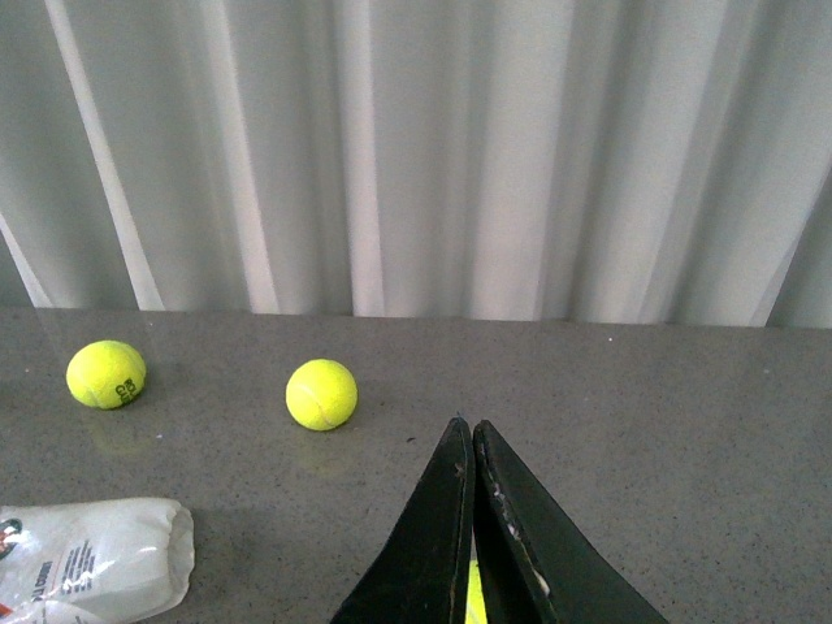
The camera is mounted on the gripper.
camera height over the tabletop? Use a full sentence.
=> The camera is 35.5 cm above the tabletop.
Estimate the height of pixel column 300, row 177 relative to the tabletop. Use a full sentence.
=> Pixel column 300, row 177 is 18.8 cm above the tabletop.
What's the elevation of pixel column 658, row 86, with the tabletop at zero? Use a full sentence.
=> Relative to the tabletop, the height of pixel column 658, row 86 is 30.1 cm.
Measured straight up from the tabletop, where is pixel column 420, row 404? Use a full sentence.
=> Measured up from the tabletop, pixel column 420, row 404 is at 0.0 cm.
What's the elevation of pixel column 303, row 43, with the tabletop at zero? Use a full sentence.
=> Measured up from the tabletop, pixel column 303, row 43 is at 33.4 cm.
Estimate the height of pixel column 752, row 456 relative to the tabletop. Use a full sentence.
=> Pixel column 752, row 456 is 0.0 cm above the tabletop.
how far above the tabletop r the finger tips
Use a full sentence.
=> The fingertips are 28.6 cm off the tabletop.
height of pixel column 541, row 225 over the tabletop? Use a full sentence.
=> Relative to the tabletop, the height of pixel column 541, row 225 is 14.1 cm.
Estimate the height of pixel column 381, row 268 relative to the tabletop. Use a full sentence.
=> Pixel column 381, row 268 is 7.9 cm above the tabletop.
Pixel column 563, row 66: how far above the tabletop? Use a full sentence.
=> Relative to the tabletop, the height of pixel column 563, row 66 is 31.9 cm.
